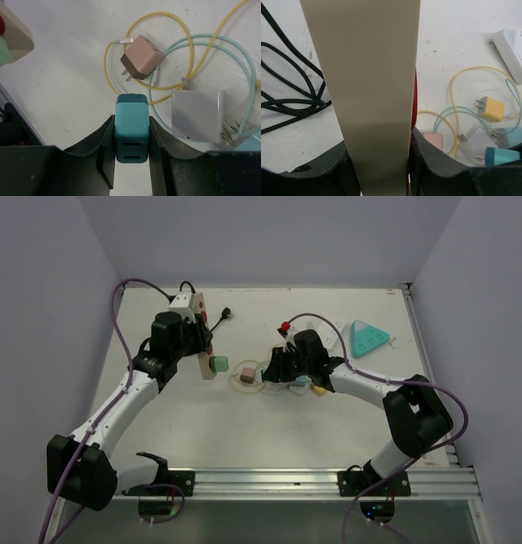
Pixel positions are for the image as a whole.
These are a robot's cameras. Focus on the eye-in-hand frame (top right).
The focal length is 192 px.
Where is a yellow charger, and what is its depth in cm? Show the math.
Location: (491, 108)
Opposite edges: (485, 119), (494, 99)
Apparent span = sqrt((494 - 485)**2 + (119 - 99)**2) = 22 px
Actual span ~ 4.5 cm
Depth = focal length * actual span / apparent span = 192 * 4.5 / 22 = 39.3 cm
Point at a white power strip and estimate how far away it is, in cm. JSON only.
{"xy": [519, 54], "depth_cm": 42.8}
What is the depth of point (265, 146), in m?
0.293
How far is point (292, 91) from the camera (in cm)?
32.5
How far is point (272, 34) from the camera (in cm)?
34.3
